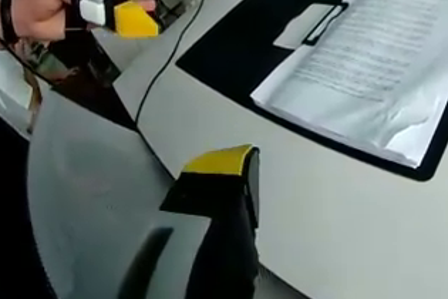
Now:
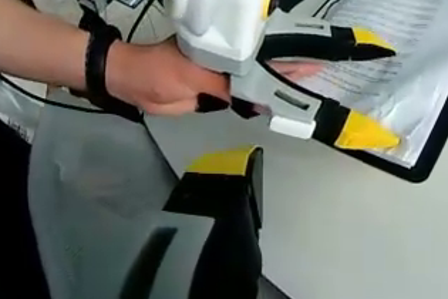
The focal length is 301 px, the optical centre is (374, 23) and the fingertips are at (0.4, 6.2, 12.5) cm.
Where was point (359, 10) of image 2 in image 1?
[358, 25]
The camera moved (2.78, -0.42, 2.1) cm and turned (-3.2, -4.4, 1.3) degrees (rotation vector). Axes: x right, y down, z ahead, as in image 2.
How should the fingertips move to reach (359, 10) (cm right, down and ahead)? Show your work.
Match in image 1: (358, 25)
Lens distortion: small
With the camera's turn undone = (358, 25) rotated by (3.2, 4.4, -1.3) degrees = (381, 8)
Shift in x = 381 − 359 = 22 px
Pixels from centre = 381 − 374 = 7 px
Depth = (focal length × move right − pixels from centre × move ahead) / shift = (301 × 2.78 − 7 × 2.1) / 22 = (836.78 − 14.7) / 22 = 822.08 / 22 = 37.4 cm
Right of the camera = (x − centre x) × depth / focal length = (359 − 374) × 37.4 / 301 = -1.9 cm
Down from the camera = (y − centre y) × depth / focal length = (10 − 23) × 37.4 / 301 = -1.6 cm
Offset = (right, down, depth) − fingertips = (-1.9, -1.6, 37.4) − (0.4, 6.2, 12.5) = (-2.3, -7.8, 24.9) cm
Would closing now pinch that exact spot? no
